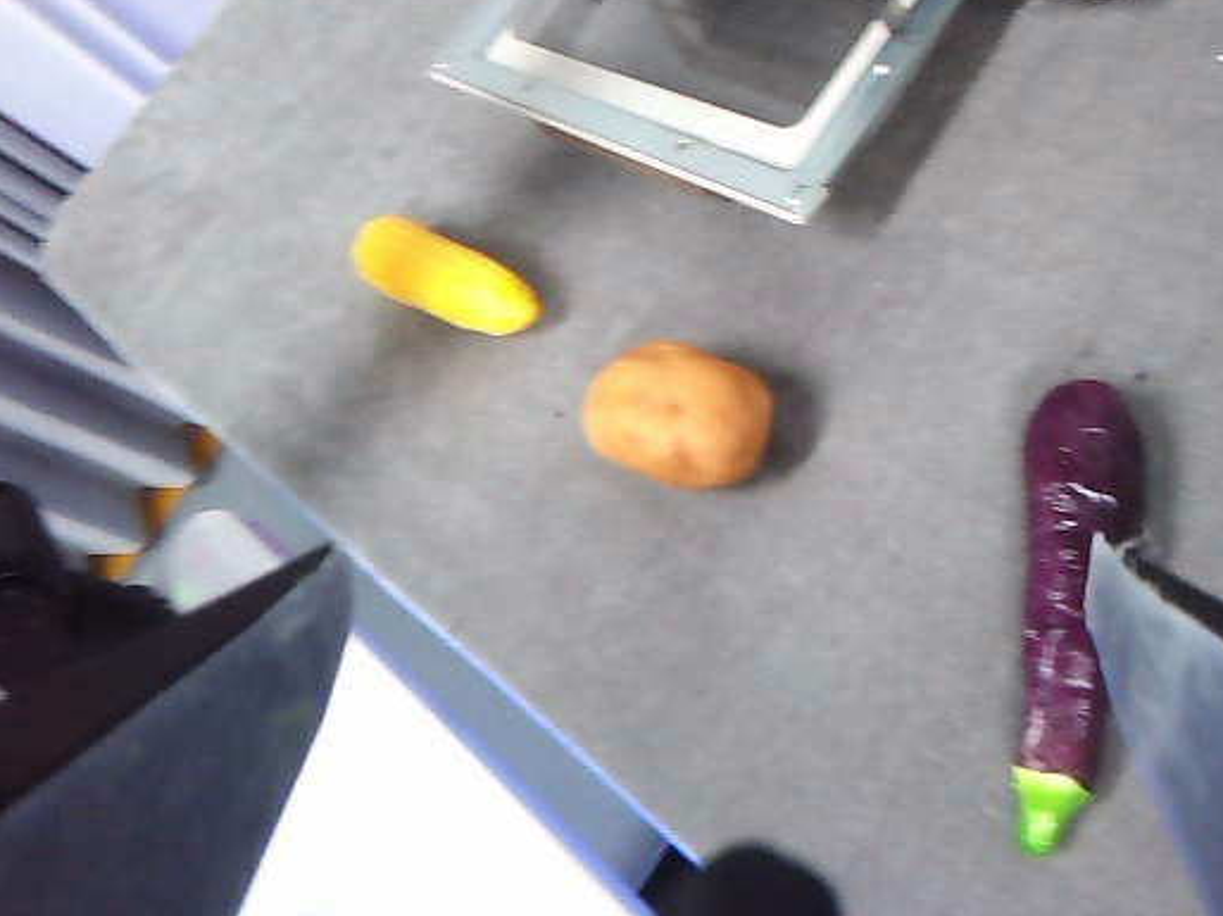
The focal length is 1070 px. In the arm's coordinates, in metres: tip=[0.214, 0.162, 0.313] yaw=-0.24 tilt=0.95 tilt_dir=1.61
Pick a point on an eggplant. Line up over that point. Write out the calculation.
Eggplant: pixel (1083, 450)
Going straight down, the gripper lands at: (1029, 839)
Gap right in the picture ≈ 0.040 m
Gap up in the picture ≈ 0.126 m
Picture right, in the arm's axes = (cos(yaw), sin(yaw)) = (cos(-0.24), sin(-0.24)) = (0.971, -0.238)
Picture up, in the arm's axes = (-sin(yaw), cos(yaw)) = (0.238, 0.971)
Move = gap right × picture right + gap up × picture up = 0.040 × (0.971, -0.238) + 0.126 × (0.238, 0.971) = (0.069, 0.113) m
Target = tip + move = (0.214, 0.162) + (0.069, 0.113) = (0.283, 0.275) m
Distance to move = √(0.069² + 0.113²) = 0.132 m
Lined up already (within 0.02 m)? 0.132 ≥ 0.02, so no
